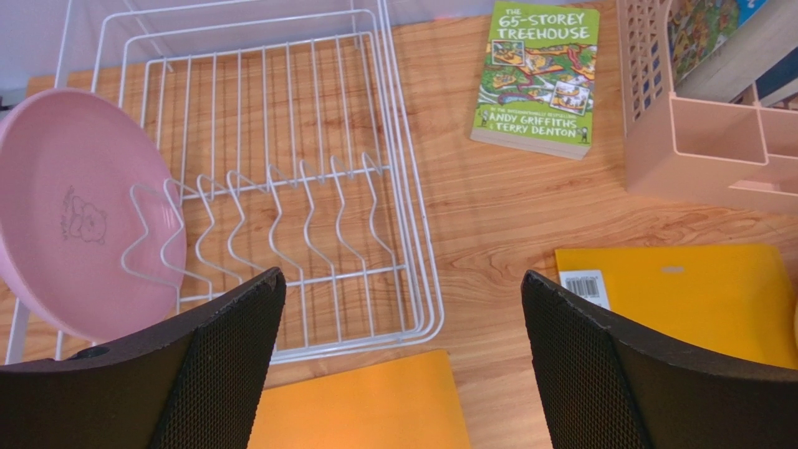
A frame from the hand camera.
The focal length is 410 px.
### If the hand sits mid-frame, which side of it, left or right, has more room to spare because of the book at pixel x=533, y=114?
left

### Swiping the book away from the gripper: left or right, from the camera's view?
right

